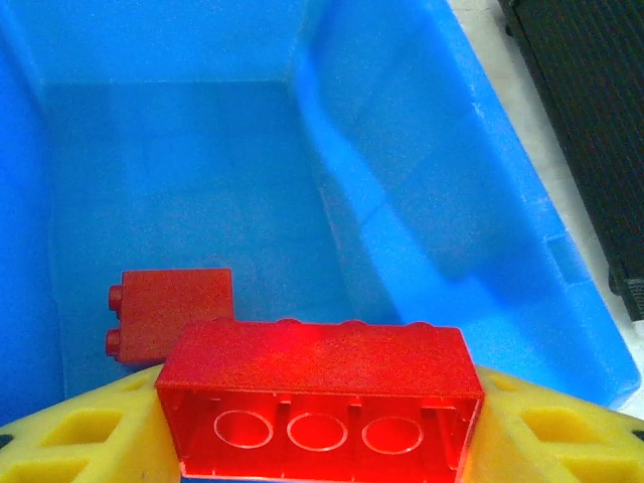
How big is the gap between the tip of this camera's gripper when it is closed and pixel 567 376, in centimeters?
6.0

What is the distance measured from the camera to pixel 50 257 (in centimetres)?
16.3

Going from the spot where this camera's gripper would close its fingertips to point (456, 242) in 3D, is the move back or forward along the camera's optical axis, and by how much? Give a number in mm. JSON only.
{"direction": "forward", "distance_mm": 32}

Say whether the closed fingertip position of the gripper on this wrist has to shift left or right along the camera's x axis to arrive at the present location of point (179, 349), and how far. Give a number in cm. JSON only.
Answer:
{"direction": "left", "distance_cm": 2.8}

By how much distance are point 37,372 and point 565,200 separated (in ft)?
1.005

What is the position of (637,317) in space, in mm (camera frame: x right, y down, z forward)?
(186, 43, 227)

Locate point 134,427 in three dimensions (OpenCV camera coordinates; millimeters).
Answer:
(-31, 31, 66)

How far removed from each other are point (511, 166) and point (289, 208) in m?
0.119

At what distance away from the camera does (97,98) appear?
196 mm

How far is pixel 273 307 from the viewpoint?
181 millimetres

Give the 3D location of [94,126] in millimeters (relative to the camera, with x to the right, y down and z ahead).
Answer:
(-108, -57, 191)

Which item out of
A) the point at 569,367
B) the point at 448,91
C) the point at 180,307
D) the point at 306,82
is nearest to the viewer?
the point at 569,367

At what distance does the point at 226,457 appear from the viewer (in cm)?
7.8

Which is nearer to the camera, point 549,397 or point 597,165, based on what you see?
point 549,397

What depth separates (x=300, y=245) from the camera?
19.7cm

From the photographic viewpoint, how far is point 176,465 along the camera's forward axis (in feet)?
0.273

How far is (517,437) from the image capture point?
63 millimetres

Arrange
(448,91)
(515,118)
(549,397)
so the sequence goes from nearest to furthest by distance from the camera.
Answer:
(549,397), (448,91), (515,118)

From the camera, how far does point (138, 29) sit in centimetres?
18.1

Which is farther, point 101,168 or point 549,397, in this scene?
point 101,168

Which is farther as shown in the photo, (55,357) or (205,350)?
(55,357)

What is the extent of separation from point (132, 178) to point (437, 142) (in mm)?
140

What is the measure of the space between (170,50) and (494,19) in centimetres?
27.4

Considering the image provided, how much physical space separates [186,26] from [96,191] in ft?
0.293

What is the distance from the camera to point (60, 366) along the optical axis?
147 millimetres

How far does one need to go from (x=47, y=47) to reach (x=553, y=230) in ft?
0.702

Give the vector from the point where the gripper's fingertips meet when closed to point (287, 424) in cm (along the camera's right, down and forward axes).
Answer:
(-0.6, -0.1, -1.8)
